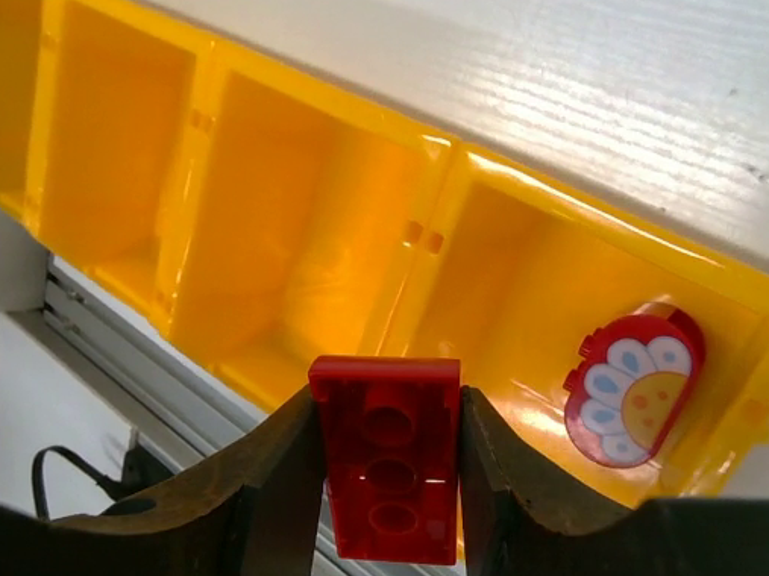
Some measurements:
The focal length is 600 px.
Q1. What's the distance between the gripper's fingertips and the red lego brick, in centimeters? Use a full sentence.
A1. The red lego brick lies roughly 1.9 centimetres from the fingertips.

